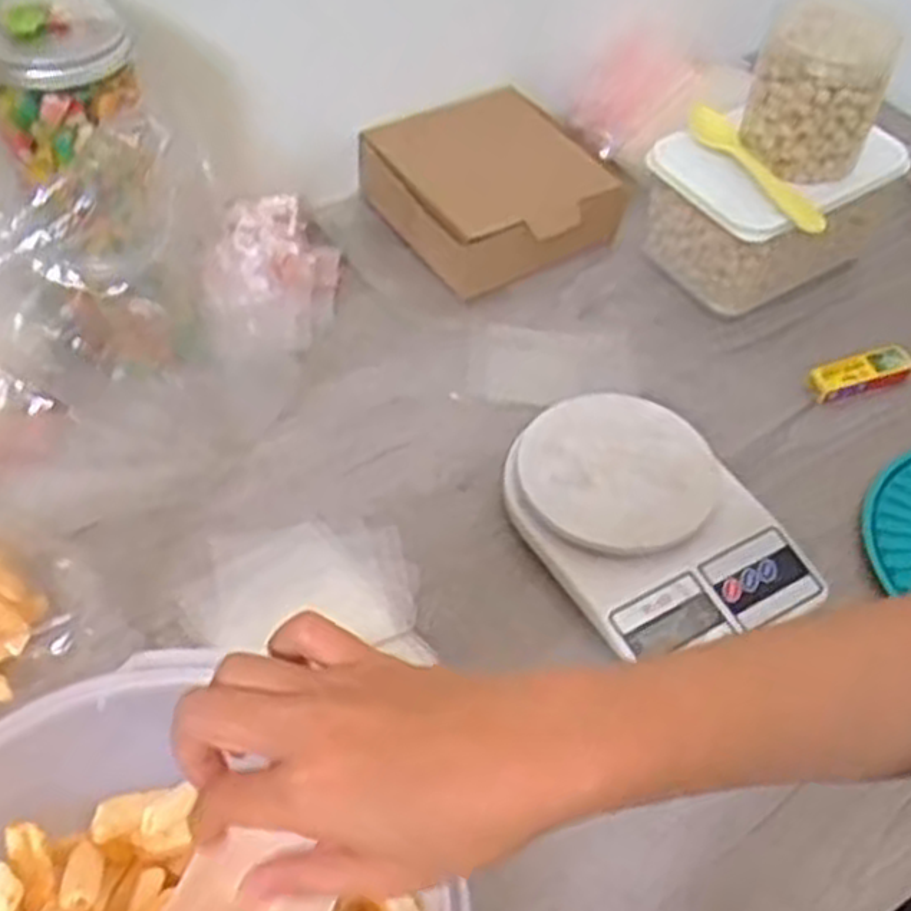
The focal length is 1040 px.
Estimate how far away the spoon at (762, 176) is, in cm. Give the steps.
Edges: (691, 111), (826, 230)
True span parallel to the image plane ≈ 13.9 cm
Span in the image = √((826 - 691)² + (230 - 111)²) = 180 px
Distance from the camera = focal length · true span / span in the image = 1040 · 13.9 / 180 = 80.3 cm
